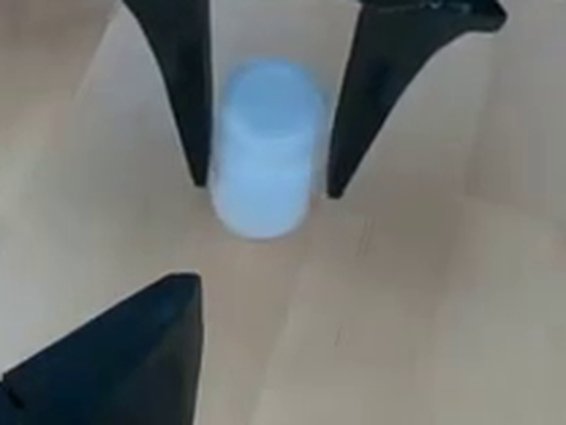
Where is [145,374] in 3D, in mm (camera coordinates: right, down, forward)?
(-13, 15, 84)

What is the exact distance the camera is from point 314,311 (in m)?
0.28

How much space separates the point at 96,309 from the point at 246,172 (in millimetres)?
66

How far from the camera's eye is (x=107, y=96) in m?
0.31

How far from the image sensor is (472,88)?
324 mm

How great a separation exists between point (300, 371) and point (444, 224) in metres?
0.07

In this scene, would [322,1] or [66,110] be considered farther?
[322,1]

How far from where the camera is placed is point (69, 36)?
31.9cm

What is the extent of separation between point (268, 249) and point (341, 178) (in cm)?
4.1

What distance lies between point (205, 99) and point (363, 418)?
107 millimetres

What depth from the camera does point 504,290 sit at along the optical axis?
0.29 m

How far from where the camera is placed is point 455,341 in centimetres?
28.3

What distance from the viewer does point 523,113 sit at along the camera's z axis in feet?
1.05

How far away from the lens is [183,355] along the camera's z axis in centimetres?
9.7

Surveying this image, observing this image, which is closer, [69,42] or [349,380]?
[349,380]

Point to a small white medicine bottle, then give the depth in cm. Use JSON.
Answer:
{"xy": [265, 153], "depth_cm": 24.8}

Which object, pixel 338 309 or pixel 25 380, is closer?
pixel 25 380

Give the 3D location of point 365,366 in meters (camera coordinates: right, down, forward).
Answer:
(0.026, 0.048, 0.277)
